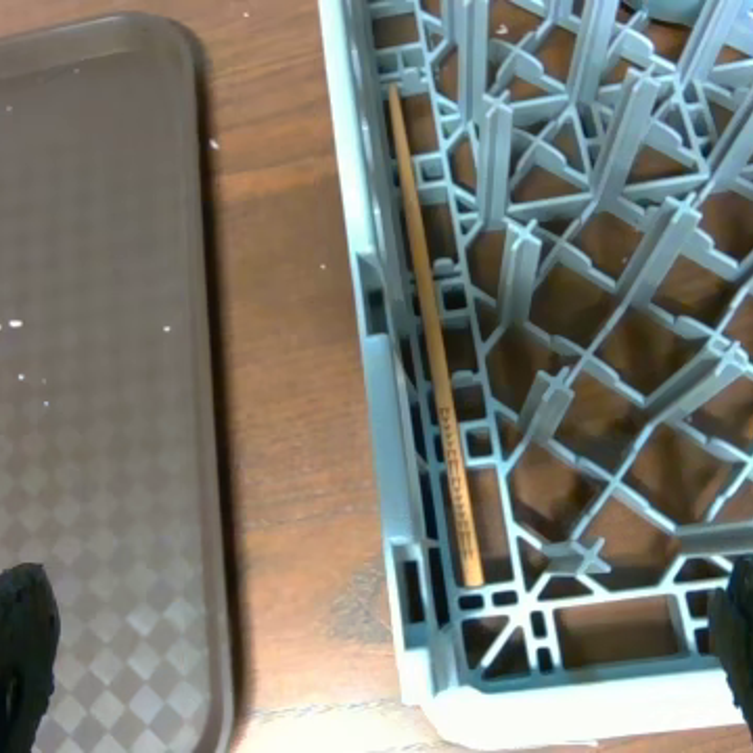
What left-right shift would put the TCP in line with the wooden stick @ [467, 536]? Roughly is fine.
4 cm right

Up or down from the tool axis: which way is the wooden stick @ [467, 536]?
down

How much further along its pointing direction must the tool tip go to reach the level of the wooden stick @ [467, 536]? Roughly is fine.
15 cm

